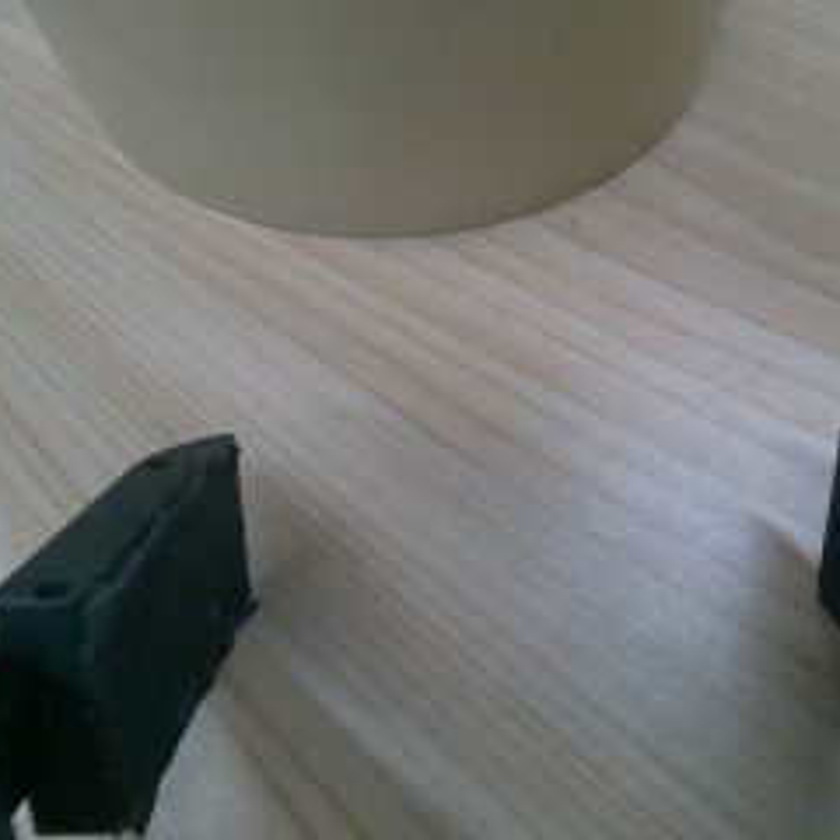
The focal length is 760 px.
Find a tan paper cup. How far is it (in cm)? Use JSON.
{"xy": [365, 117], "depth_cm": 11.2}
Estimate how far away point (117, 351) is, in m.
0.121
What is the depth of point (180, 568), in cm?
7.1
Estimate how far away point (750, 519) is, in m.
0.107
